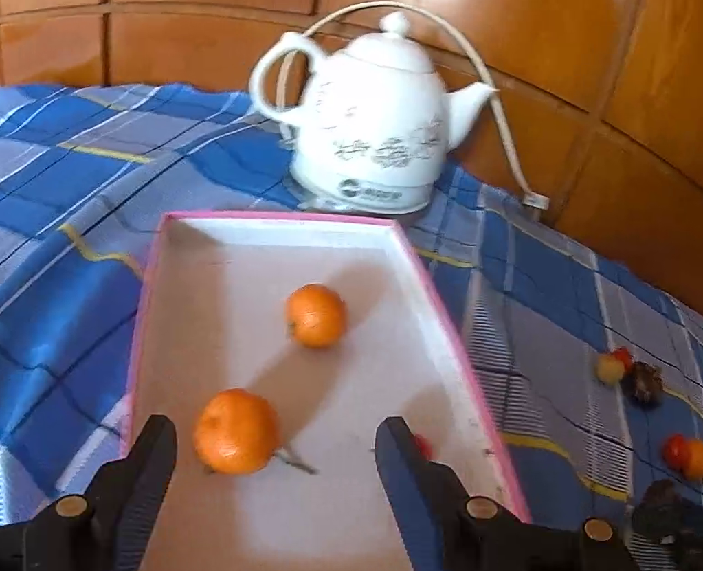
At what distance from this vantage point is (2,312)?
0.20 m

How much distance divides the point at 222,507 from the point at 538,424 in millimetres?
199

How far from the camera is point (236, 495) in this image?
0.595 ft

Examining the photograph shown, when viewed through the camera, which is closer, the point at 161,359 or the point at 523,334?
the point at 161,359

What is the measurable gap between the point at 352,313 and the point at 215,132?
30.1 centimetres

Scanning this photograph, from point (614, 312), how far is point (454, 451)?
0.32m

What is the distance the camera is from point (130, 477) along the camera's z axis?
0.250ft

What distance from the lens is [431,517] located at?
0.249ft

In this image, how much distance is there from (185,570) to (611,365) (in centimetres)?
35.1

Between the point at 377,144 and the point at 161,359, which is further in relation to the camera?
the point at 377,144

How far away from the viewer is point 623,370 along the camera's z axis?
314 millimetres

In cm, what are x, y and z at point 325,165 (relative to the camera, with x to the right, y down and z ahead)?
(-2.1, -10.9, 37.7)

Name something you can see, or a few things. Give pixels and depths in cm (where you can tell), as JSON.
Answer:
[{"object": "tray", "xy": [442, 315], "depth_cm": 27.8}, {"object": "small red fruit", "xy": [422, 444]}]

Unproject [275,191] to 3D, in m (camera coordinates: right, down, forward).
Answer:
(-0.073, -0.094, 0.411)

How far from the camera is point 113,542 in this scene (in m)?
0.06

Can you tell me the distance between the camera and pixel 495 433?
21.5 cm

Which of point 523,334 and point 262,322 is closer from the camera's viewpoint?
point 262,322

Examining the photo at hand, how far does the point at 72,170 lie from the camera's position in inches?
14.71
